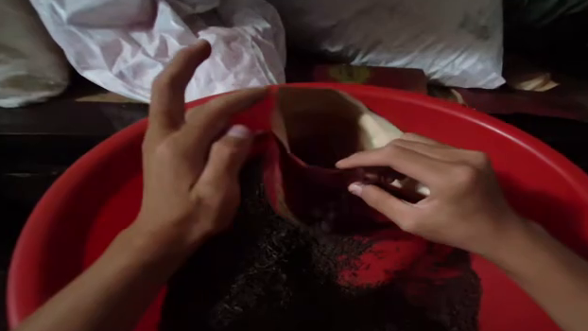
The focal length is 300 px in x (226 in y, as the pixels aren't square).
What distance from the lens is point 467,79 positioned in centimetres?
77.7

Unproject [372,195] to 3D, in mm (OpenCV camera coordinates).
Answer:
(59, 29, 218)

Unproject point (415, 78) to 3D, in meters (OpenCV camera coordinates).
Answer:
(0.287, -0.263, 0.746)

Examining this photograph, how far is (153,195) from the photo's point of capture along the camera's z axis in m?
0.204

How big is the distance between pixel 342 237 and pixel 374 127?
30.7 centimetres

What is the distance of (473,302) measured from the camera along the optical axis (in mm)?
382

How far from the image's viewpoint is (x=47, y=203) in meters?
0.326

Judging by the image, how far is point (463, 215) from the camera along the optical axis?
181 millimetres

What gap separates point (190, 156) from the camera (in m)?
0.194

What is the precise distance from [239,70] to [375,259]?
1.615ft

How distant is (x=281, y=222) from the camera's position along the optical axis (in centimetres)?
49.8

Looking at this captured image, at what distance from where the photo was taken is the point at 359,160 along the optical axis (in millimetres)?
208

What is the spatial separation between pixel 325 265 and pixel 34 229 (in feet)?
1.164

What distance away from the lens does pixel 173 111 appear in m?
0.217

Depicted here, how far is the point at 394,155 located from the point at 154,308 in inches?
14.95

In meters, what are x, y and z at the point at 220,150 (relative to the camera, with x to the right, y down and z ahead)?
(-0.043, -0.011, 0.196)
